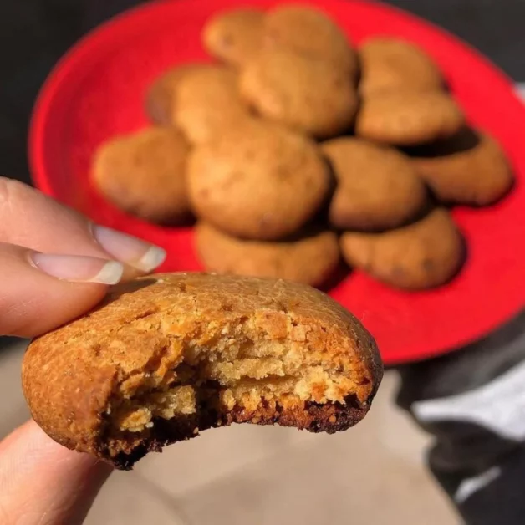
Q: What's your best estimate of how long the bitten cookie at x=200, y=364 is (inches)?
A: 2.2 inches.
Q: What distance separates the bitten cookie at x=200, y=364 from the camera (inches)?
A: 5.8 inches.
